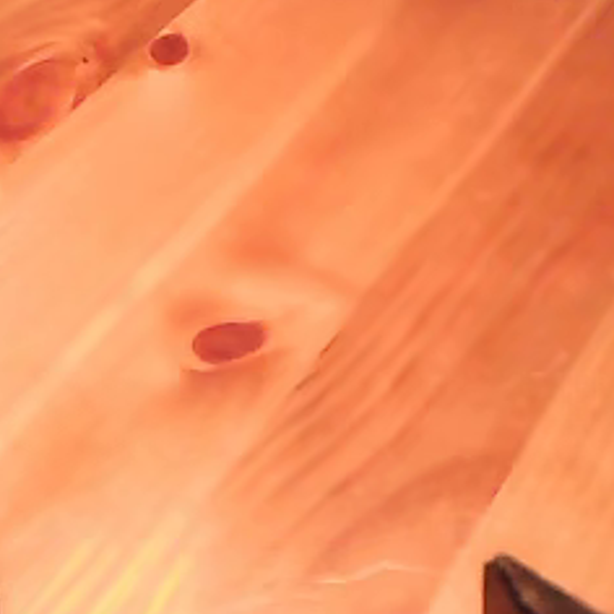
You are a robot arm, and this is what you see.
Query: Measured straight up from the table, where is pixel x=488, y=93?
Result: 0.000 m.
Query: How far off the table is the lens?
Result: 0.198 m.
